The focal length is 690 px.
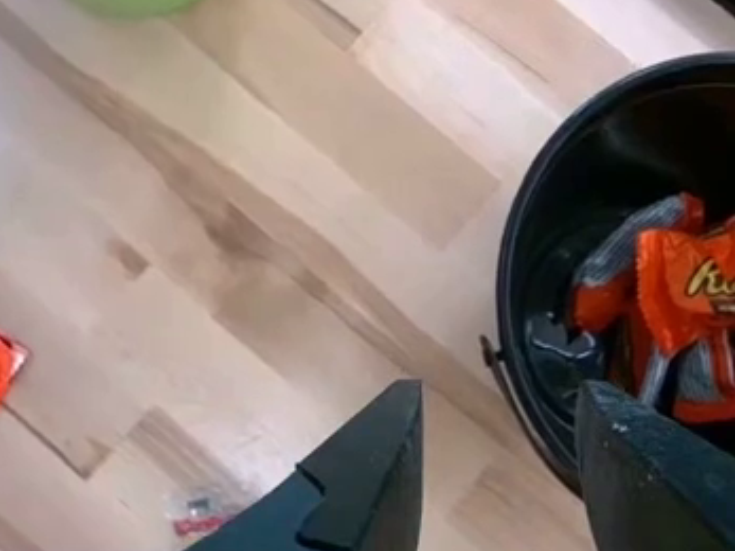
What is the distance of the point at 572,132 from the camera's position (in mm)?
197

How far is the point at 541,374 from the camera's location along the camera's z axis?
0.29m

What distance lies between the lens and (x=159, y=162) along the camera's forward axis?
12.90 inches

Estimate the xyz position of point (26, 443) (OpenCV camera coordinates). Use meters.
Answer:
(-0.145, 0.073, 0.311)

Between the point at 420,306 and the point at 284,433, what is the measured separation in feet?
0.27

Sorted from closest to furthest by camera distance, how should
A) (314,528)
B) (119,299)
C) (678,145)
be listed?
(314,528), (678,145), (119,299)

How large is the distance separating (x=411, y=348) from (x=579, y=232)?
3.56 inches

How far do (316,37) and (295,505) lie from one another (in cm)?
29.7

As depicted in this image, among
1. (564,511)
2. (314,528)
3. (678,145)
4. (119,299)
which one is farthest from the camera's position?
(119,299)

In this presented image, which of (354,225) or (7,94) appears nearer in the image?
(354,225)

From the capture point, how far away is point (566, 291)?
287 millimetres

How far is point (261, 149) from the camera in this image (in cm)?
32.5

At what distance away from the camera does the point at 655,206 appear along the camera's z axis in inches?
11.13

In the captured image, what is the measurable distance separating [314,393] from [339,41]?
0.16 metres

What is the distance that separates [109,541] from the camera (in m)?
0.30

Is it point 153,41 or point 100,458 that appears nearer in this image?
point 100,458

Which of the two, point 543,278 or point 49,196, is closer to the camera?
point 543,278

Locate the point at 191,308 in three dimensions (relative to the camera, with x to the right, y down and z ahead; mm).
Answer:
(-76, 15, 316)

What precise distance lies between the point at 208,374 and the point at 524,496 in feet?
0.49

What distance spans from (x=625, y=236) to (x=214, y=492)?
0.21 m

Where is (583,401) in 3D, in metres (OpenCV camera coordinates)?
(0.032, 0.019, 0.099)

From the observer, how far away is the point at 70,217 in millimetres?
326

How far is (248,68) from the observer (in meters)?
0.33
